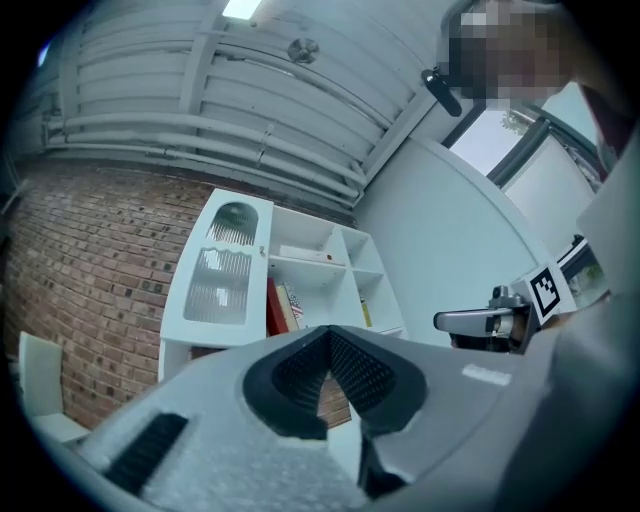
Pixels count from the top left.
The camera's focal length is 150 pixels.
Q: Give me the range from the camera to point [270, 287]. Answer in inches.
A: 22.6
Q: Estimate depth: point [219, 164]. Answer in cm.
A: 99.5
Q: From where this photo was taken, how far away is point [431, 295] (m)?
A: 0.873
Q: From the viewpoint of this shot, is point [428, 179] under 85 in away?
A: yes
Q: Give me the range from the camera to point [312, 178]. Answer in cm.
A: 125.0
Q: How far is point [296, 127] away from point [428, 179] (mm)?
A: 1280
